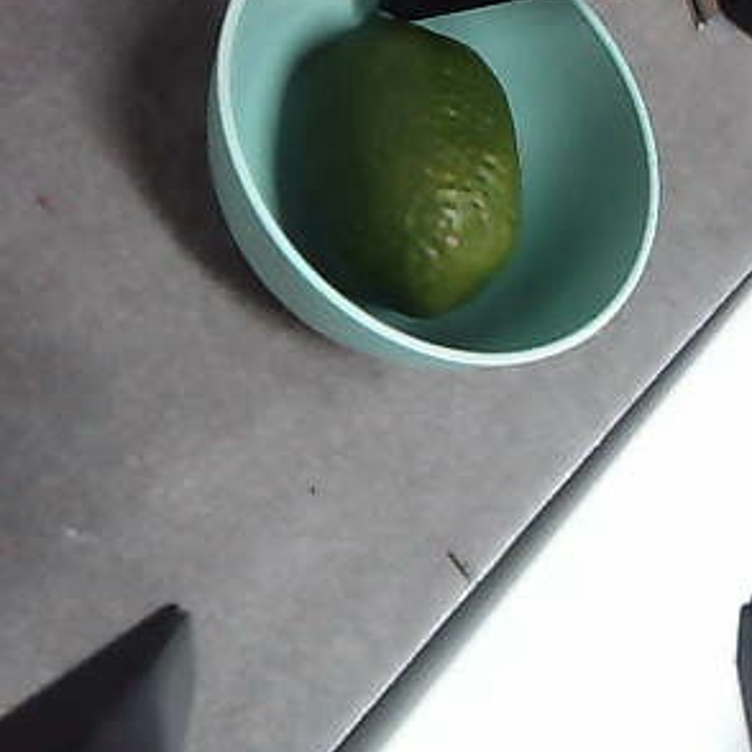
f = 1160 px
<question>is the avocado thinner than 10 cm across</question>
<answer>yes</answer>
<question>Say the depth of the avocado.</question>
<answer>27.8 cm</answer>
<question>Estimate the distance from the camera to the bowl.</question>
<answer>28.2 cm</answer>
